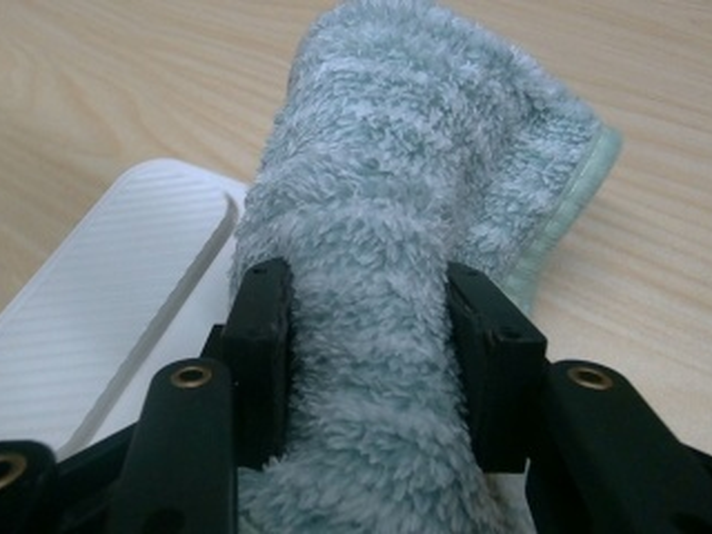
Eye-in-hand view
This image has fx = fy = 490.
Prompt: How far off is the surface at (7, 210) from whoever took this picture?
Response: ~16.7 cm

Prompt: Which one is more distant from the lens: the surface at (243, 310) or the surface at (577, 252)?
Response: the surface at (577, 252)

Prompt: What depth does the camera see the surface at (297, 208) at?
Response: ~8.8 cm

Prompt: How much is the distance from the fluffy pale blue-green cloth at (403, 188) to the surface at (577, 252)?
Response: ~9.2 cm

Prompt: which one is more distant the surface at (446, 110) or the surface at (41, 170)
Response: the surface at (41, 170)

